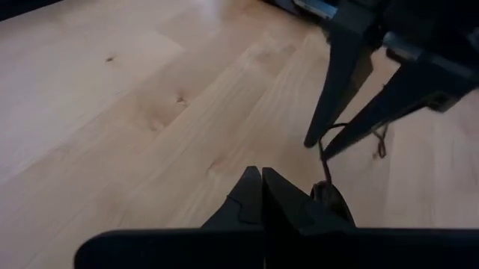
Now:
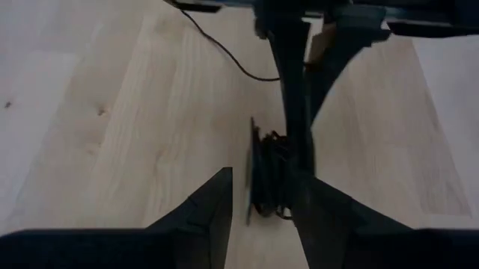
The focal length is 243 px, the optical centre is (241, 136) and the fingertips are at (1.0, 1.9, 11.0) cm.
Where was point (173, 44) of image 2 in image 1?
[268, 74]
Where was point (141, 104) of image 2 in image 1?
[218, 109]
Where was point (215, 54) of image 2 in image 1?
[304, 97]
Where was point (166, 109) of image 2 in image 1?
[239, 125]
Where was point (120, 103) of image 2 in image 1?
[200, 100]
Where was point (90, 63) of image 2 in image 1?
[190, 58]
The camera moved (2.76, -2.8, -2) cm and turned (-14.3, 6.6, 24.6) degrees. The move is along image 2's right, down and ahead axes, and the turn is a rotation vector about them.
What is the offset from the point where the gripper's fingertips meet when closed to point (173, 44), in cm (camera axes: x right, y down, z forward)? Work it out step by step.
Match in image 1: (268, 74)
Lens distortion: small
Corrected for the turn = (268, 74) rotated by (14.3, -6.6, -24.6) degrees = (197, 5)
Parallax in y = 5 - 44 = -39 px
Pixels from centre = 5 - 136 = -131 px
Depth = (focal length * move down - pixels from centre * move ahead) / parallax = (243 * (-2.8) - (-131) * (-2)) / (-39) = (-680.4 - 262) / (-39) = -942.4 / (-39) = 24.2 cm
Right of the camera = (x - centre x) * depth / focal length = (173 - 241) * 24.2 / 243 = -6.8 cm
Down from the camera = (y - centre y) * depth / focal length = (44 - 136) * 24.2 / 243 = -9.2 cm
From the fingertips = (right, down, depth) - fingertips = (-6.8, -9.2, 24.2) - (1.0, 1.9, 11.0) = (-7.8, -11.1, 13.2) cm
Would the fingertips close on that exact spot? no
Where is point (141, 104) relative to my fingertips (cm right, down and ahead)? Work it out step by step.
Match in image 1: (218, 109)
Lens distortion: small
Corrected for the turn = (218, 109) rotated by (14.3, -6.6, -24.6) degrees = (164, 65)
Parallax in y = 65 - 104 = -39 px
Pixels from centre = 65 - 136 = -71 px
Depth = (focal length * move down - pixels from centre * move ahead) / parallax = (243 * (-2.8) - (-71) * (-2)) / (-39) = (-680.4 - 142) / (-39) = -822.4 / (-39) = 21.1 cm
Right of the camera = (x - centre x) * depth / focal length = (141 - 241) * 21.1 / 243 = -8.7 cm
Down from the camera = (y - centre y) * depth / focal length = (104 - 136) * 21.1 / 243 = -2.8 cm
From the fingertips = (right, down, depth) - fingertips = (-8.7, -2.8, 21.1) - (1.0, 1.9, 11.0) = (-9.7, -4.7, 10.1) cm
Would the fingertips close on that exact spot? no
